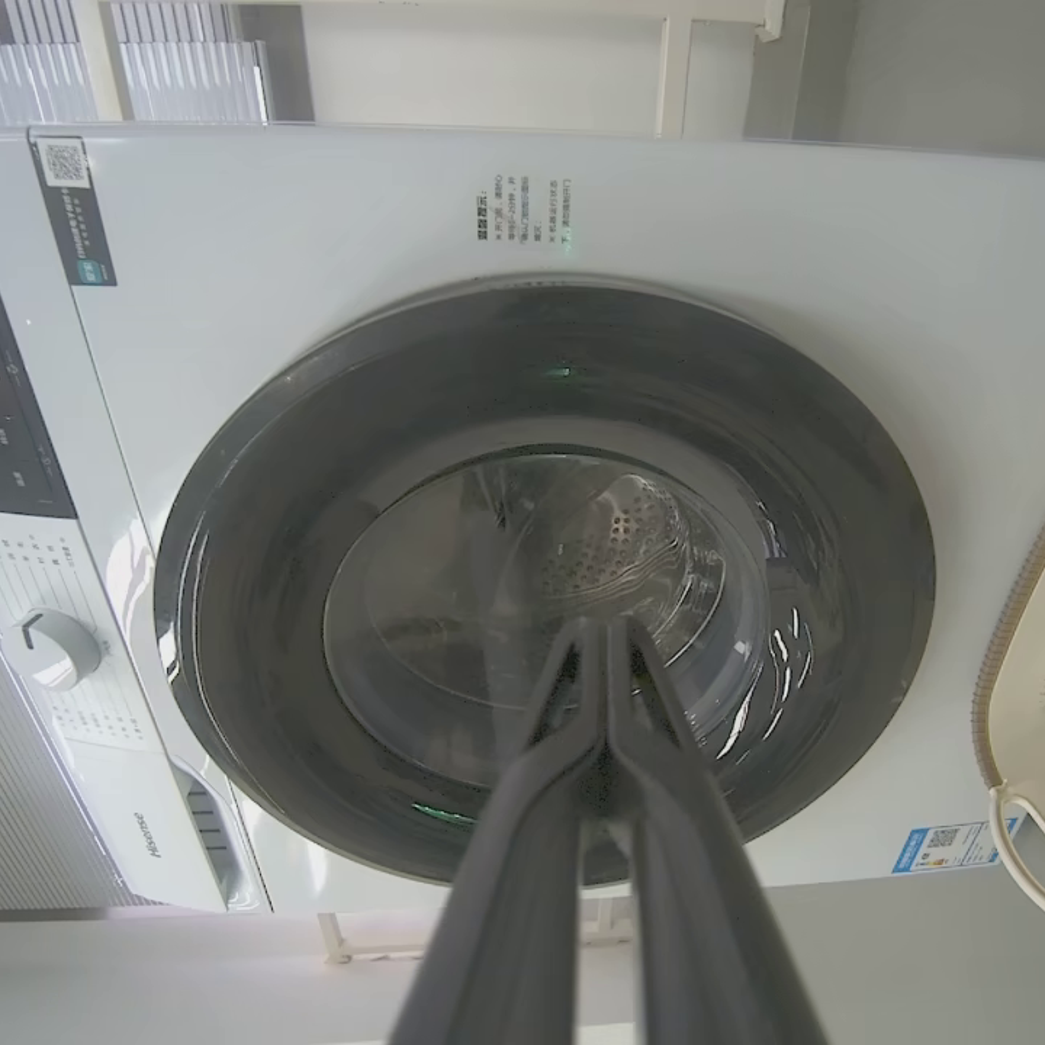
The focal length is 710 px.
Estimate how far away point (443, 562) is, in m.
0.47
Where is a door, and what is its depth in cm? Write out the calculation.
Location: (269, 552)
Opposite edges: (161, 625), (927, 515)
Size in pixels = √((927 - 161)² + (625 - 515)²) = 774 px
Real size ≈ 43.5 cm
Depth = focal length · real size / size in pixels = 710 · 43.5 / 774 = 39.9 cm
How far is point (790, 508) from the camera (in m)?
0.40
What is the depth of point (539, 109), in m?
1.04
